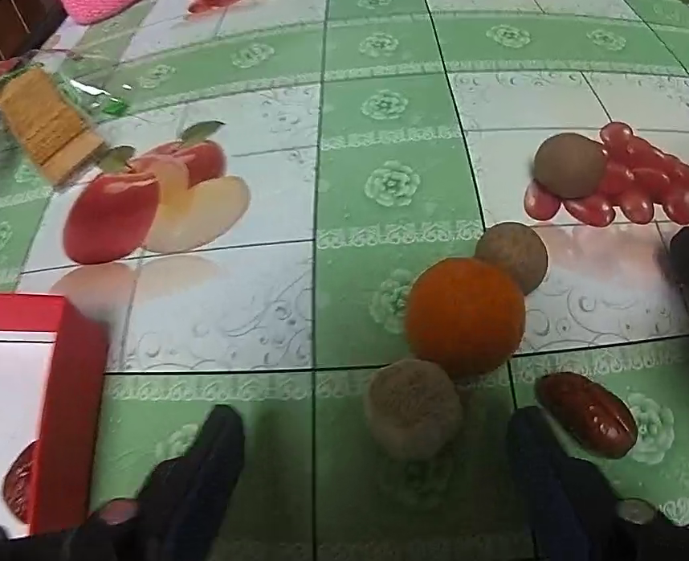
[request] If I drew a straight line from the point at (437, 53) to the point at (193, 484), how long would it be in cm? Just the number.
[reply] 21.7
[request] If I drew a straight line from the point at (222, 546) to the point at (121, 482), how long would it be in cm? Just the number.
[reply] 3.9
[request] If I drew a straight line from the point at (472, 88) to the point at (461, 483), how long would it be in cm? Just the number.
[reply] 16.5
[request] Which of the two, the point at (193, 484) or the point at (121, 482), is further from the camera?
[reply] point at (121, 482)
[request] Estimate depth: the point at (437, 53). Report lengths in cm. Just the number.
[reply] 22.3
[request] Give me the range from the camera to the point at (326, 433). Report lengths in cm. Just the number.
[reply] 13.6
